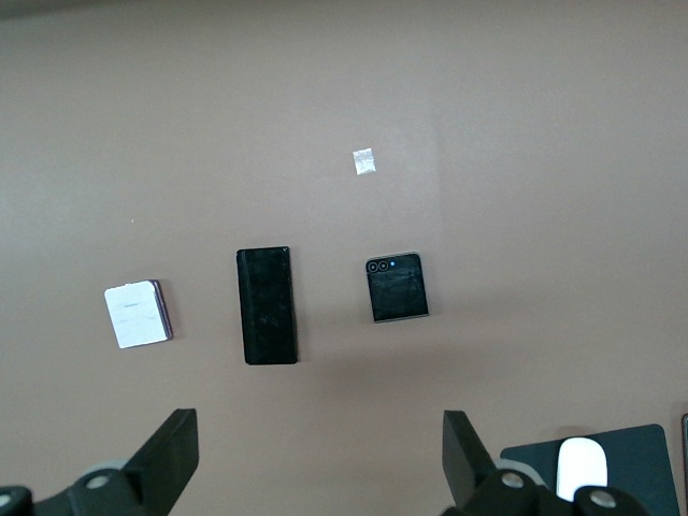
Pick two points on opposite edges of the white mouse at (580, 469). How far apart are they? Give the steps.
Real size ≈ 5.8 cm
Opposite edges: (557, 469), (606, 469)
Size in the image = 606 − 557 = 49 px
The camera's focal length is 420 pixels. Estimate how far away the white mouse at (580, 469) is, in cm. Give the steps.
Distance from the camera = focal length × real size ÷ size in the image = 420 × 5.8 ÷ 49 = 49.7 cm
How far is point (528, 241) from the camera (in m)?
0.52
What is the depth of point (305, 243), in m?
0.55
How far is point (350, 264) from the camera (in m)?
0.54
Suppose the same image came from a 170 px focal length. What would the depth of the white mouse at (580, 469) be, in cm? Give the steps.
Distance from the camera = focal length × real size ÷ size in the image = 170 × 5.8 ÷ 49 = 20.1 cm
